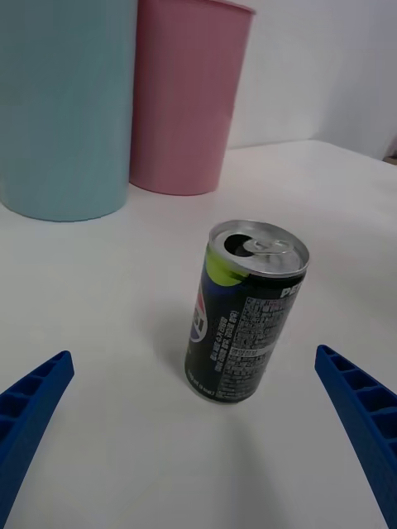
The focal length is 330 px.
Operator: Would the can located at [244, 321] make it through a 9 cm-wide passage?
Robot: Yes
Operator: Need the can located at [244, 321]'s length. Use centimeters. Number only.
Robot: 11.2
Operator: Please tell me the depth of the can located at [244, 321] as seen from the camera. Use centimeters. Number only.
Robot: 16.2
